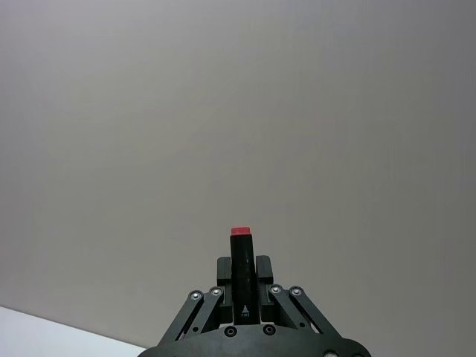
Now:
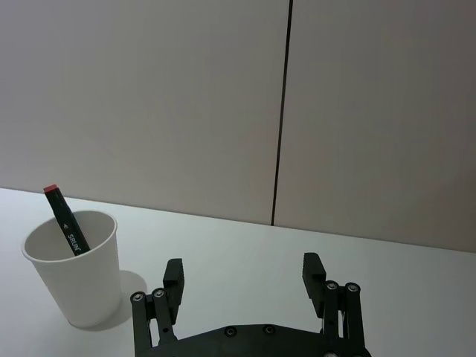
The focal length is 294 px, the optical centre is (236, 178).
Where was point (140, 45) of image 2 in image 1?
[301, 172]
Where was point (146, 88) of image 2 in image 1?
[302, 223]
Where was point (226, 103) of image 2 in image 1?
[426, 244]
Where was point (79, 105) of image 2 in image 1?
[209, 242]
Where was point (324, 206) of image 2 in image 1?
out of view
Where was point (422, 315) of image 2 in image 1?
out of view
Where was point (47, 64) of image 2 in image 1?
[182, 195]
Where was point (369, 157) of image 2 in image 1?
out of view
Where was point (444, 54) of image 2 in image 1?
out of view
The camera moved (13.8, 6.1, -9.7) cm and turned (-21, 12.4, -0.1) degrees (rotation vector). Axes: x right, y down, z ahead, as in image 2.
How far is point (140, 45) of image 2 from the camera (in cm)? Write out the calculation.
Same point in image 1: (301, 172)
Lens distortion: small
With the camera's turn undone = (301, 172) rotated by (21, -12.4, 0.1) degrees = (238, 59)
Disparity in x = 238 − 140 = 98 px
Pixels from centre = 238 − 236 = 2 px
Depth = (focal length × move right − pixels from centre × move ahead) ÷ disparity = (294 × 13.8 − 2 × (-9.7)) ÷ 98 = (4057.2 − (-19.4)) ÷ 98 = 4076.6 ÷ 98 = 41.6 cm
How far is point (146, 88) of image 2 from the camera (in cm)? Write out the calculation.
Same point in image 1: (302, 223)
Lens distortion: small
With the camera's turn undone = (302, 223) rotated by (21, -12.4, 0.1) degrees = (237, 114)
Disparity in x = 237 − 146 = 91 px
Pixels from centre = 237 − 236 = 1 px
Depth = (focal length × move right − pixels from centre × move ahead) ÷ disparity = (294 × 13.8 − 1 × (-9.7)) ÷ 91 = (4057.2 − (-9.7)) ÷ 91 = 4066.9 ÷ 91 = 44.7 cm
